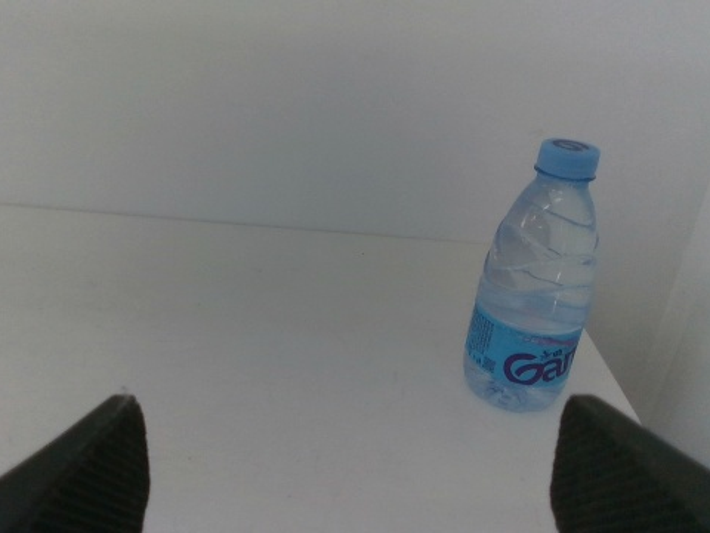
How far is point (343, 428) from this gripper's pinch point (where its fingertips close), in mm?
279

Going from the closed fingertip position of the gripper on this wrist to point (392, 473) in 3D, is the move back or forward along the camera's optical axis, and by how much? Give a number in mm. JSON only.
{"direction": "forward", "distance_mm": 246}

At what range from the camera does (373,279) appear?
56.8cm

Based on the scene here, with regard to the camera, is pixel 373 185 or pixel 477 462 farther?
pixel 373 185

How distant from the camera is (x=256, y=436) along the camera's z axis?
14.81 inches

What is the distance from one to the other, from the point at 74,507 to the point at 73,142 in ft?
1.871

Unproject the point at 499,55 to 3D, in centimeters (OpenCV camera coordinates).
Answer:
(11.8, -17.4, 56.5)

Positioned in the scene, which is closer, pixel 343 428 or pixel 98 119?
pixel 343 428

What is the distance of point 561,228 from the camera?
0.371m

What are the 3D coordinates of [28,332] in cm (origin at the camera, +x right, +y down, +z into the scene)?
(-22.0, 4.4, 43.7)

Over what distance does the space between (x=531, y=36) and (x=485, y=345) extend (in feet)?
0.945

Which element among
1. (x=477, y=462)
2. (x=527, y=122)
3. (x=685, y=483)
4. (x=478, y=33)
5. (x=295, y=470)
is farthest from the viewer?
(x=527, y=122)

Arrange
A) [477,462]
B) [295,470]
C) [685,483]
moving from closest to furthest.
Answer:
[685,483], [295,470], [477,462]

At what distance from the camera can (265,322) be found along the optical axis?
1.595ft

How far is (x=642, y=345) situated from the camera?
70.1 cm

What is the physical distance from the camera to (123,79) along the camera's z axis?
565 millimetres

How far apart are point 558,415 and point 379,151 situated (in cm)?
28.2

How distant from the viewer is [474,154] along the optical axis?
60.6 centimetres

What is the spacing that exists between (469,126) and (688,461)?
1.713 feet

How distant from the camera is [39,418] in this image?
36.6 centimetres

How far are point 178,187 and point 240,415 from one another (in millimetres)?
293

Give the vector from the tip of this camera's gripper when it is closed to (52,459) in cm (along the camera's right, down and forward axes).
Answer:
(-4.0, -0.6, -3.1)

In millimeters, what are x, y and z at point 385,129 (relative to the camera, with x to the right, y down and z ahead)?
(26, -120, 593)

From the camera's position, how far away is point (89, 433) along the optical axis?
3.78 inches

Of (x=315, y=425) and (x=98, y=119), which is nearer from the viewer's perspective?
(x=315, y=425)

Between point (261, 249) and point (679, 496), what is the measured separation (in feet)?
1.720

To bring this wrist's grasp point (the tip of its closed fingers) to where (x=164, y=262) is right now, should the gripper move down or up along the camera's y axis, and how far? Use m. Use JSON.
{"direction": "up", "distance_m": 0.036}
